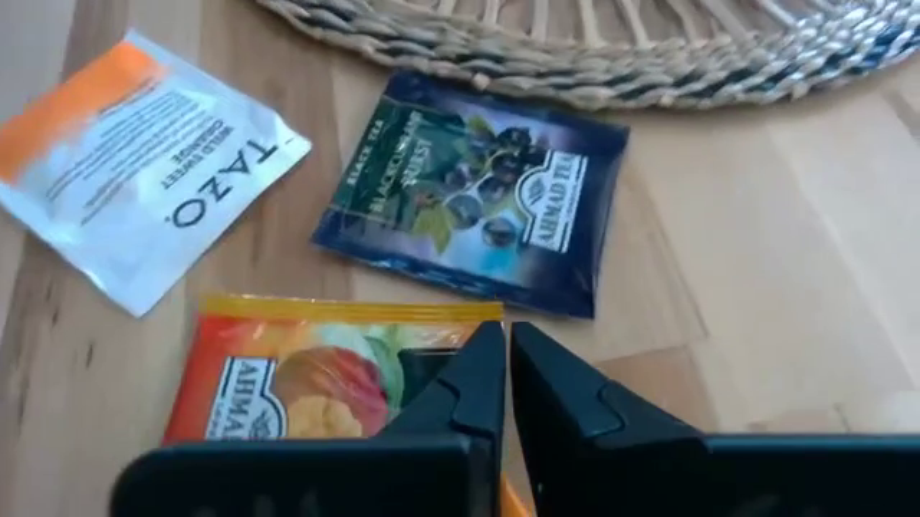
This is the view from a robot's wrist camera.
If the white Tazo sachet at 151,165 tows the orange-and-yellow fruit-printed sachet at 309,387 behind it, which way is the pair heading in the image, left or right? left
Taking x to grow rightward, would the offset dx = x_centre - x_object for the orange-and-yellow fruit-printed sachet at 309,387 be positive or negative? positive
From the camera's angle, does the white Tazo sachet at 151,165 head right if it's pushed away from the dark blackcurrant-printed sachet at 475,190? no
Ranked by vertical place in the image, with rank 1 nearest the top edge, which of the dark blackcurrant-printed sachet at 475,190 or the orange-and-yellow fruit-printed sachet at 309,387 has the higher-numbered rank? the orange-and-yellow fruit-printed sachet
If the photo were flipped upside down, which of the white Tazo sachet at 151,165 or the orange-and-yellow fruit-printed sachet at 309,387 would end up nearer the top edge? the orange-and-yellow fruit-printed sachet
